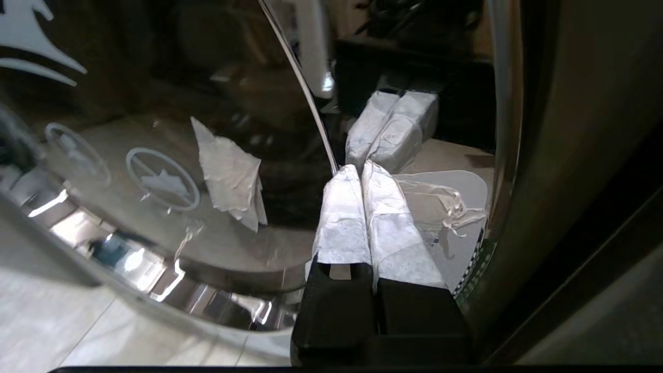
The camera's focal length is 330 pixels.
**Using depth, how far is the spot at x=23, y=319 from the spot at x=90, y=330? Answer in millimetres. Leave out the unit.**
165

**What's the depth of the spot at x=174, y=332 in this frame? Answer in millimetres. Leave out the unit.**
694

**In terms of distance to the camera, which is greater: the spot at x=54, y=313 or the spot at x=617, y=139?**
spot at x=54, y=313

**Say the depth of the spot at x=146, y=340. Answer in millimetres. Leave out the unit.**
681

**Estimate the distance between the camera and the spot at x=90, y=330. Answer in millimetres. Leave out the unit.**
698

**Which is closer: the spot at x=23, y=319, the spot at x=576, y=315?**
spot at x=576, y=315

